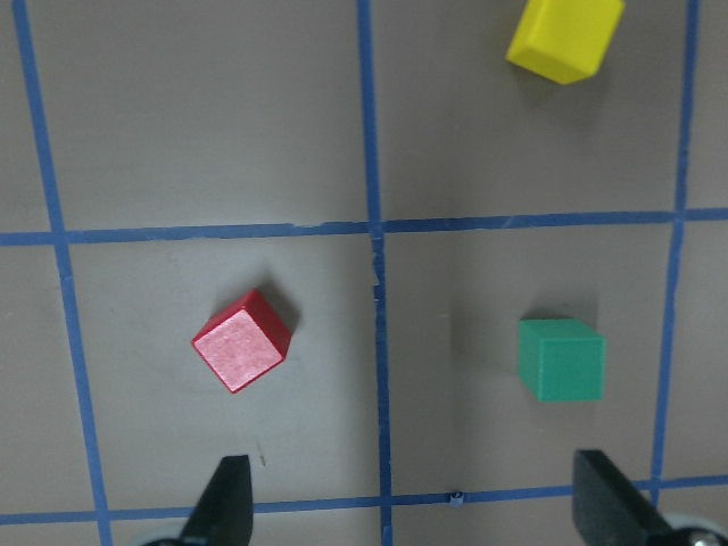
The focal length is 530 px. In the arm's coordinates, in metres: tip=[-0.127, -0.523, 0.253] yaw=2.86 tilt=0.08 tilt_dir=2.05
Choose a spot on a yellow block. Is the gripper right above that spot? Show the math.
Yellow block: pixel (562, 39)
Where the gripper would land: (365, 290)
Gap right in the picture: about 0.130 m
Gap up in the picture: about 0.174 m
Picture right, in the arm's axes = (cos(yaw), sin(yaw)) = (cos(2.86), sin(2.86)) = (-0.961, 0.278)
Picture up, in the arm's axes = (-sin(yaw), cos(yaw)) = (-0.278, -0.961)
Move = gap right * picture right + gap up * picture up = 0.130 * (-0.961, 0.278) + 0.174 * (-0.278, -0.961) = (-0.173, -0.131) m
Goal = tip + move = (-0.127, -0.523) + (-0.173, -0.131) = (-0.300, -0.654) m
Length of the move = sqrt((-0.173)^2 + (-0.131)^2) = 0.217 m
Lined up (within 0.02 m)? 0.217 >= 0.02, so no
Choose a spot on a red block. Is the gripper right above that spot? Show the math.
Red block: pixel (243, 341)
Where the gripper would land: (365, 290)
Gap right in the picture: about -0.088 m
Gap up in the picture: about -0.022 m
Picture right, in the arm's axes = (cos(yaw), sin(yaw)) = (cos(2.86), sin(2.86)) = (-0.961, 0.278)
Picture up, in the arm's axes = (-sin(yaw), cos(yaw)) = (-0.278, -0.961)
Move = gap right * picture right + gap up * picture up = -0.088 * (-0.961, 0.278) + (-0.022) * (-0.278, -0.961) = (0.091, -0.003) m
Goal = tip + move = (-0.127, -0.523) + (0.091, -0.003) = (-0.036, -0.526) m
Length of the move = sqrt(0.091^2 + (-0.003)^2) = 0.091 m
Lined up (within 0.02 m)? 0.091 >= 0.02, so no
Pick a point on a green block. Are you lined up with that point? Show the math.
Green block: pixel (562, 353)
Where the gripper would land: (365, 290)
Gap right in the picture: about 0.140 m
Gap up in the picture: about -0.041 m
Picture right, in the arm's axes = (cos(yaw), sin(yaw)) = (cos(2.86), sin(2.86)) = (-0.961, 0.278)
Picture up, in the arm's axes = (-sin(yaw), cos(yaw)) = (-0.278, -0.961)
Move = gap right * picture right + gap up * picture up = 0.140 * (-0.961, 0.278) + (-0.041) * (-0.278, -0.961) = (-0.123, 0.078) m
Goal = tip + move = (-0.127, -0.523) + (-0.123, 0.078) = (-0.250, -0.445) m
Length of the move = sqrt((-0.123)^2 + 0.078^2) = 0.146 m
Lined up (within 0.02 m)? 0.146 >= 0.02, so no
